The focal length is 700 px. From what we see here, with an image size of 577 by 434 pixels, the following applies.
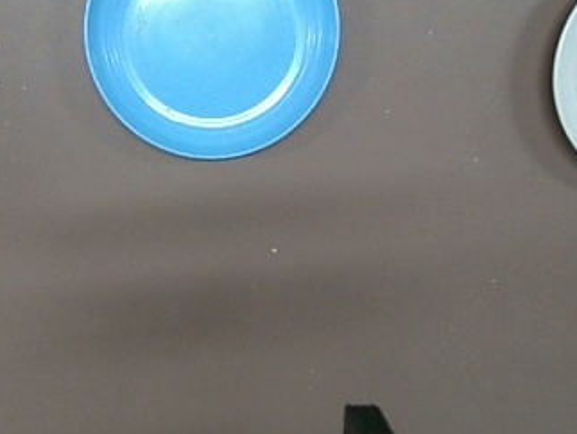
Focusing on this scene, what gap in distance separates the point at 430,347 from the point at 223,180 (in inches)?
9.32

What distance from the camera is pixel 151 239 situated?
0.586 meters

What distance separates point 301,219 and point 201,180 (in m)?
0.092

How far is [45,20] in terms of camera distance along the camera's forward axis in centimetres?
52.9

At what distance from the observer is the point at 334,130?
0.586 metres

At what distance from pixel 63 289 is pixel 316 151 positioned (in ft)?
0.807

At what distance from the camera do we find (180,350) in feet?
2.014

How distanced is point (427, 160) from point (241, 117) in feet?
0.531

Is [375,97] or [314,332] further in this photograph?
[314,332]

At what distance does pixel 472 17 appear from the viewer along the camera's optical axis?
579 millimetres

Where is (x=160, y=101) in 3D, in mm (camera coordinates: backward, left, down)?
(-551, 104, -94)

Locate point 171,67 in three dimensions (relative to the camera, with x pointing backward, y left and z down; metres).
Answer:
(-0.546, 0.095, -0.121)

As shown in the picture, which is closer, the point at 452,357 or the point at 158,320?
the point at 158,320

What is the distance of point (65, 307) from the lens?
0.590 m

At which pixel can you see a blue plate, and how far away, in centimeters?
(212, 27), 54.3 centimeters

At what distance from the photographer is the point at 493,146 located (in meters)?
0.608

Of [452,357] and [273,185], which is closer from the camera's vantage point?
[273,185]

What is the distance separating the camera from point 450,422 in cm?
66.6
